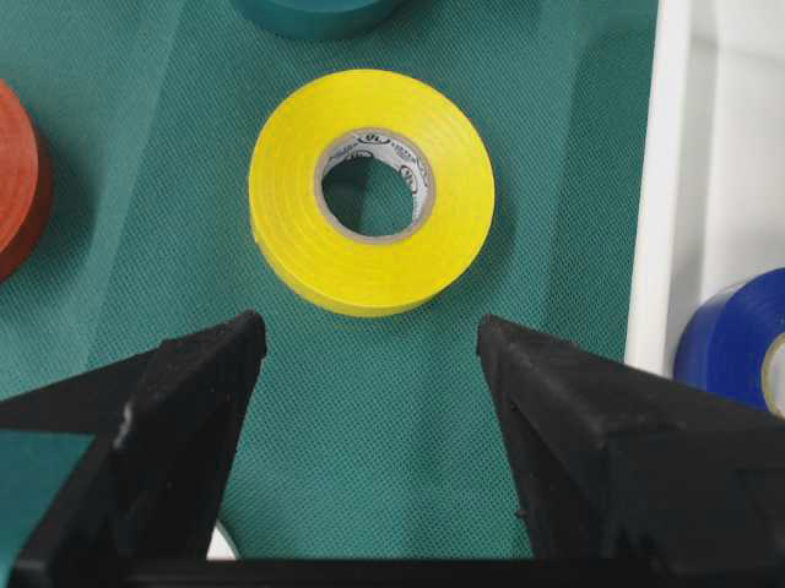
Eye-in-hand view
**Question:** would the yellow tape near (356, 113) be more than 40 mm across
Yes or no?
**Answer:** Yes

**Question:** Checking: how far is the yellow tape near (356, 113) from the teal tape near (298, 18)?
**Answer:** Approximately 37 mm

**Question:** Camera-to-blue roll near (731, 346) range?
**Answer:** Approximately 244 mm

